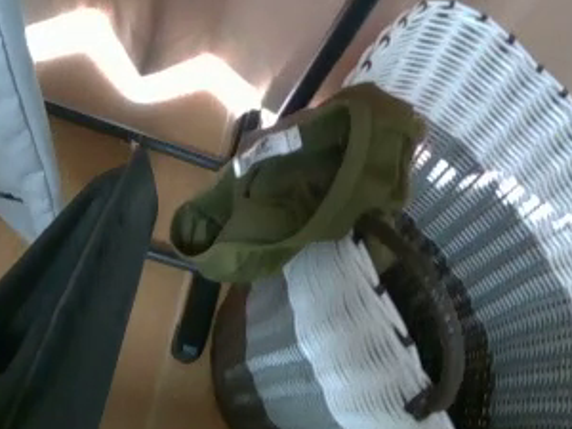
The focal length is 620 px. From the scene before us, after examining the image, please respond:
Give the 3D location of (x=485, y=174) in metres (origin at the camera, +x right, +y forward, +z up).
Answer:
(0.231, 0.696, 0.046)

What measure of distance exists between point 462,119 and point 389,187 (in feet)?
1.044

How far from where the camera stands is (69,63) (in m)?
0.892

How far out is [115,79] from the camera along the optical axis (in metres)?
0.916

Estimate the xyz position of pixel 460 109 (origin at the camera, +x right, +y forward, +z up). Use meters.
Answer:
(0.194, 0.668, 0.116)

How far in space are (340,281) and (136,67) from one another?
61.0 centimetres

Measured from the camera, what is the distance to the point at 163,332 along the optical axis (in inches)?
30.39

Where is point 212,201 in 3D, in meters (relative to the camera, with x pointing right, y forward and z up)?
(-0.058, 0.517, 0.011)

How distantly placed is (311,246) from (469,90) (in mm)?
310

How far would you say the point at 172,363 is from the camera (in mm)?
766

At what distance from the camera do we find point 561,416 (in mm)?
648

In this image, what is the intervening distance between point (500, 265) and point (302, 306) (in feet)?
1.140

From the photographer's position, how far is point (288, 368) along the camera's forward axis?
571 mm

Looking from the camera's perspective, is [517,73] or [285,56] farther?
[285,56]

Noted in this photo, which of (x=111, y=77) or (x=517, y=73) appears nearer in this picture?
(x=517, y=73)

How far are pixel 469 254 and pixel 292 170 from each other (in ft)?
1.414

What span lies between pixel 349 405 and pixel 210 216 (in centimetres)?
19.2

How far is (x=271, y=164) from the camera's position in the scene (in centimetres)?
43.8

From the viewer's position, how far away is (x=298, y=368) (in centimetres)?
55.4

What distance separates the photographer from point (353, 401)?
48.8 centimetres
